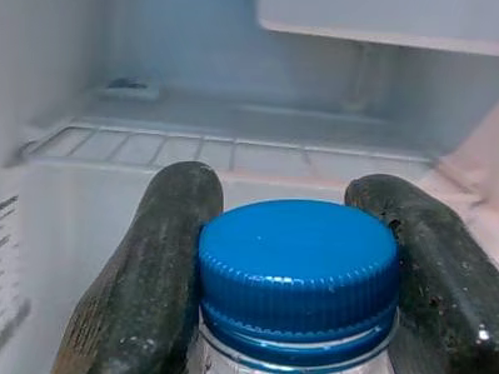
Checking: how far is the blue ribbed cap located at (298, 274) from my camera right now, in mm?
64 mm.
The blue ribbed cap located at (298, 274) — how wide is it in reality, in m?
0.027 m.
